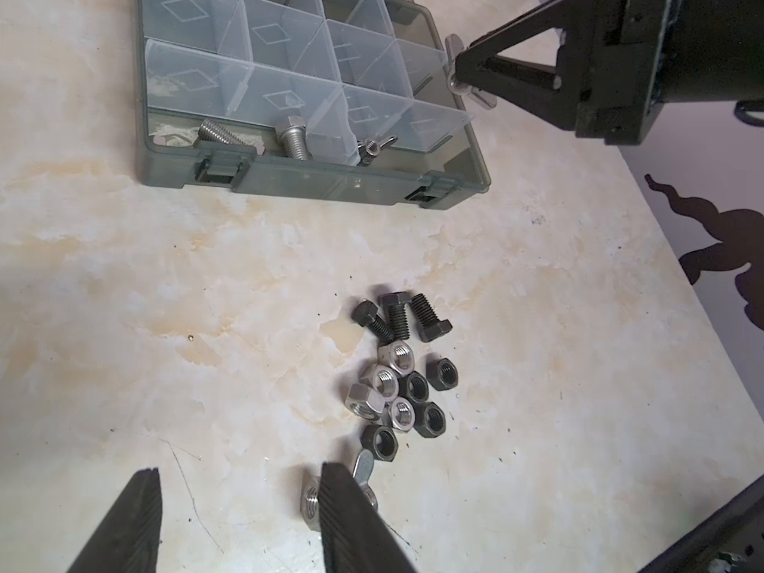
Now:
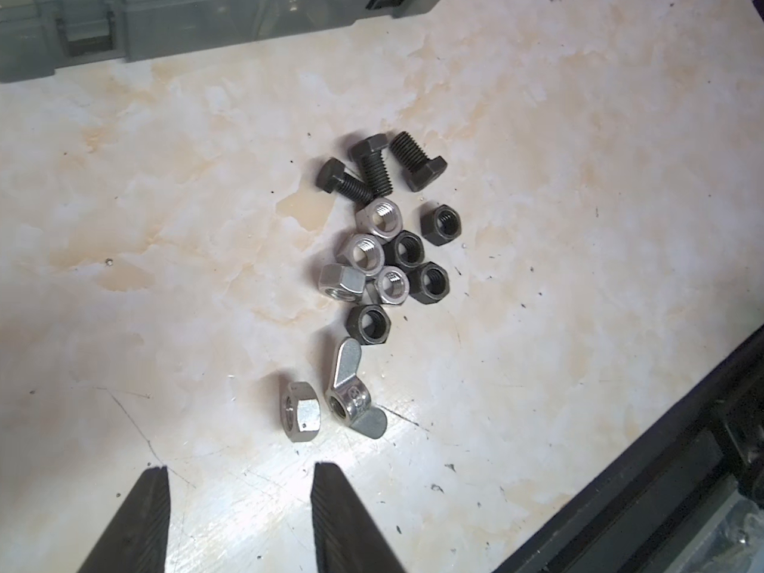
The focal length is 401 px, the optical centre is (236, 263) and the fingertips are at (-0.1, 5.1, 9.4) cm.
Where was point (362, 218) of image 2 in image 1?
[383, 353]
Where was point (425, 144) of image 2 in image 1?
[435, 307]
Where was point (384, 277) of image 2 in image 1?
[395, 405]
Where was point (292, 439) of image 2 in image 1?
[309, 527]
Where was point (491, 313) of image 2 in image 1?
[475, 459]
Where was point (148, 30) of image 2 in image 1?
[254, 177]
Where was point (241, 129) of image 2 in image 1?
[302, 261]
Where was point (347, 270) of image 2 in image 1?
[372, 391]
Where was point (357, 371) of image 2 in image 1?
[368, 480]
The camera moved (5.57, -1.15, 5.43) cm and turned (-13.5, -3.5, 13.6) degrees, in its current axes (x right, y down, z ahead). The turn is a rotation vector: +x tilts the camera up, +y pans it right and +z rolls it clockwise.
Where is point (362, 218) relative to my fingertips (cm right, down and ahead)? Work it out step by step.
In image 1: (383, 353)
Lens distortion: small
Corrected for the turn = (383, 353) rotated by (13.5, 3.5, -13.6) degrees = (415, 219)
Disparity in x = 415 − 362 = 53 px
Pixels from centre = 415 − 236 = 179 px
Depth = (focal length × move right − pixels from centre × move ahead) / disparity = (401 × 5.57 − 179 × 5.43) / 53 = (2233.57 − 971.97) / 53 = 1261.6 / 53 = 23.8 cm
Right of the camera ≈ 7.5 cm
Down from the camera ≈ -2.5 cm
From the fingertips = (right, down, depth) − fingertips = (7.5, -2.5, 23.8) − (-0.1, 5.1, 9.4) = (7.6, -7.6, 14.4) cm
Between the fingers? no
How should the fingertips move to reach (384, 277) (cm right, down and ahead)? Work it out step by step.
In image 1: (395, 405)
Lens distortion: small
Corrected for the turn = (395, 405) rotated by (13.5, 3.5, -13.6) degrees = (434, 266)
Disparity in x = 434 − 384 = 50 px
Pixels from centre = 434 − 236 = 198 px
Depth = (focal length × move right − pixels from centre × move ahead) / disparity = (401 × 5.57 − 198 × 5.43) / 50 = (2233.57 − 1075.14) / 50 = 1158.43 / 50 = 23.2 cm
Right of the camera = (x − centre x) × depth / focal length = (384 − 236) × 23.2 / 401 = 8.6 cm
Down from the camera = (y − centre y) × depth / focal length = (277 − 263) × 23.2 / 401 = 0.8 cm
From the fingertips = (right, down, depth) − fingertips = (8.6, 0.8, 23.2) − (-0.1, 5.1, 9.4) = (8.7, -4.3, 13.8) cm
Between the fingers? no
